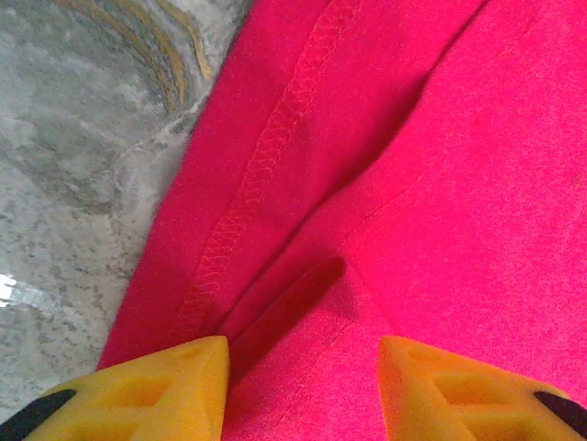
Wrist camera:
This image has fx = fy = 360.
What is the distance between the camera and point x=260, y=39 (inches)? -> 2.9 inches
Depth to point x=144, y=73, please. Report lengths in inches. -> 2.7 inches
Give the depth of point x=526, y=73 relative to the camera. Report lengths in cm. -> 10.8 centimeters
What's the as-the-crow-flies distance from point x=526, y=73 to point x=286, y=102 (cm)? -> 7.9 centimeters
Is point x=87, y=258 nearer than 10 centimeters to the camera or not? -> yes
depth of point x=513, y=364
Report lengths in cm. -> 16.0 centimeters
